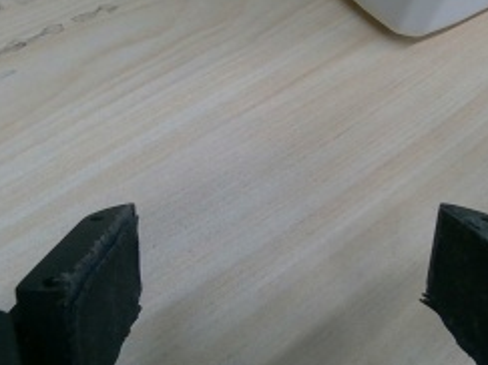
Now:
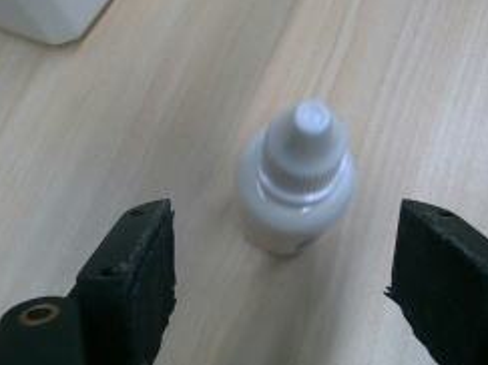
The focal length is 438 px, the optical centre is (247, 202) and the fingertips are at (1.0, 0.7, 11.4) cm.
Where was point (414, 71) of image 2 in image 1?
out of view
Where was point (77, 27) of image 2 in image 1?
[431, 25]
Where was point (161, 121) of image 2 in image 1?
[467, 138]
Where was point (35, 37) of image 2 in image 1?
[381, 18]
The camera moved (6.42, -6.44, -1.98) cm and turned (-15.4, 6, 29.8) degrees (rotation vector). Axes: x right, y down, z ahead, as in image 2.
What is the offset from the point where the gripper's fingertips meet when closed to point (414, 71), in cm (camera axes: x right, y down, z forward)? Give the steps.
Same point in image 1: out of view, so can't triangulate
Estimated depth ≈ 17.1 cm
Right of the camera = (x - centre x) × depth / focal length = (414 - 247) × 17.1 / 438 = 6.5 cm
Down from the camera = (y - centre y) × depth / focal length = (71 - 202) × 17.1 / 438 = -5.1 cm
From the fingertips = (right, down, depth) - fingertips = (6.5, -5.1, 17.1) - (1.0, 0.7, 11.4) = (5.5, -5.8, 5.7) cm
Between the fingers? no
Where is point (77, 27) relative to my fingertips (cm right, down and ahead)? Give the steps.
Same point in image 1: (431, 25)
Lens distortion: small
Without the rotation = (431, 25) rotated by (15.4, -6, -29.8) degrees = (249, -193)
Disparity in y = -193 - 27 = -220 px
Pixels from centre = -193 - 202 = -395 px
Depth = (focal length × move down - pixels from centre × move ahead) / disparity = (438 × (-6.44) - (-395) × (-1.98)) / (-220) = (-2820.72 - 782.1) / (-220) = -3602.82 / (-220) = 16.4 cm
Right of the camera ≈ -6.4 cm
Down from the camera ≈ -6.7 cm
From the fingertips = (right, down, depth) - fingertips = (-6.4, -6.7, 16.4) - (1.0, 0.7, 11.4) = (-7.4, -7.4, 5.0) cm
Between the fingers? no
